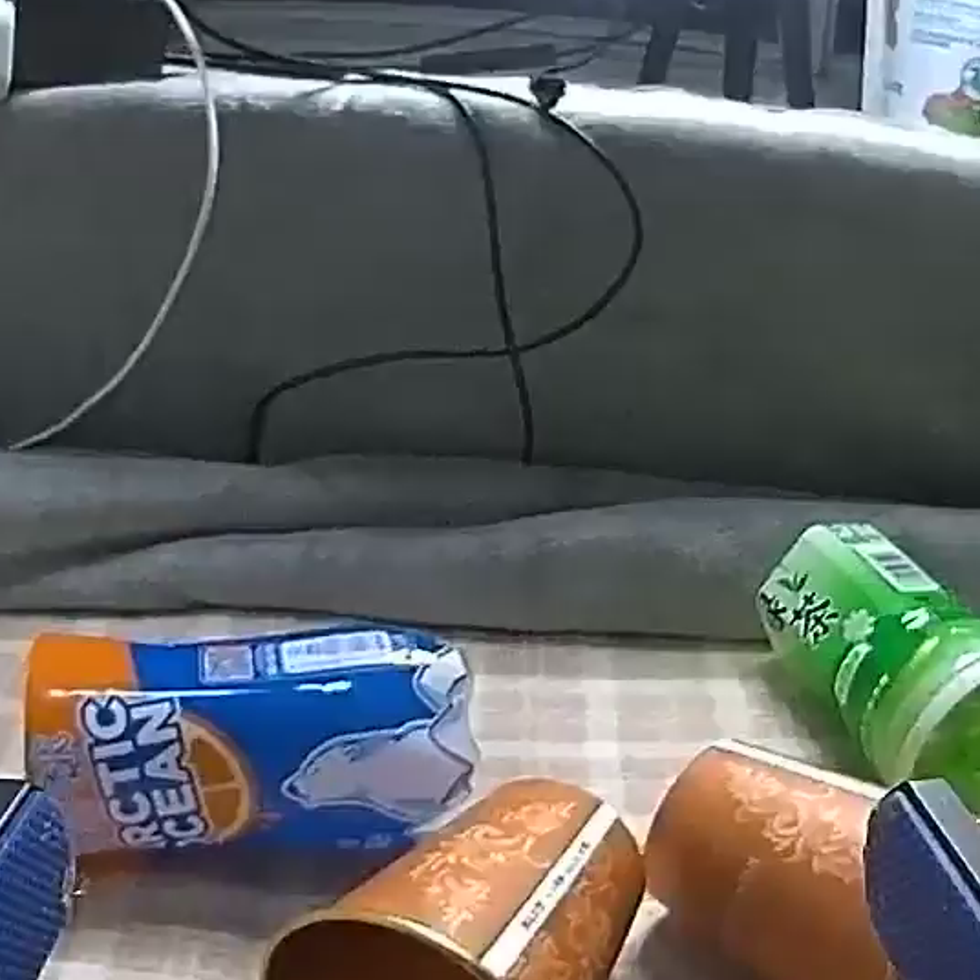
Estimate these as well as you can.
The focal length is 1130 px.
**Question:** When the blue-orange can located at 253,741 is moved to the green bottle located at 911,668, does it go right or left in the photo?
(A) left
(B) right
**Answer:** (B) right

**Question:** For grasp planning: is the width of the blue-orange can located at 253,741 less than 10 centimetres?
(A) No
(B) Yes
**Answer:** (B) Yes

